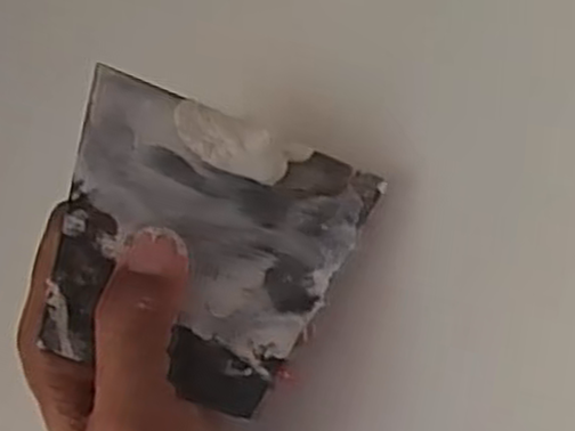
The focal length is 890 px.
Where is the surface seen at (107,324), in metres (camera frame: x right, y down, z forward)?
(-0.059, 0.036, 0.289)

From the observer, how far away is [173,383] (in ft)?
0.995

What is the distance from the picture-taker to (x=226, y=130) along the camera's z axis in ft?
1.004

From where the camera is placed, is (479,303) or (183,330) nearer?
(183,330)

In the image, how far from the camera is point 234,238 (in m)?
0.317

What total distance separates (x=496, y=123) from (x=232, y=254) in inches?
4.22

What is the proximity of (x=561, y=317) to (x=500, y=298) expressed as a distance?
2.5 centimetres

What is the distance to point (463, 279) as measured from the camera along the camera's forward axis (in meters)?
0.345

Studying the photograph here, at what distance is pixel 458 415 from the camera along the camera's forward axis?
360 mm

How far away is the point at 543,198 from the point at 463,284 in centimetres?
4.4

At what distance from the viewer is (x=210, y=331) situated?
31.2 centimetres

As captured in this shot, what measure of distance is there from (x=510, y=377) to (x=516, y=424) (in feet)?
0.068

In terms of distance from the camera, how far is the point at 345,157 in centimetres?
32.4

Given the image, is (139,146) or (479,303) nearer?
(139,146)

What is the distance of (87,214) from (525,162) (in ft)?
0.526

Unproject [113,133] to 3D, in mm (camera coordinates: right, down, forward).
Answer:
(-61, -29, 311)

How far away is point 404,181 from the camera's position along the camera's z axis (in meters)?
0.329

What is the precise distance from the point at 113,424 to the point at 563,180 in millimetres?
185

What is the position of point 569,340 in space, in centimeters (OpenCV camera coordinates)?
(11.0, 4.9, 35.3)

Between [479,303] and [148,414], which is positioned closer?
[148,414]

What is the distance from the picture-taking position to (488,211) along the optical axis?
1.106 feet
